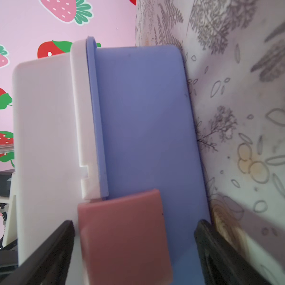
Question: how much left or right till im lined up with the pink latch at column 122, row 237
I need it in meters.
Answer: left by 0.007 meters

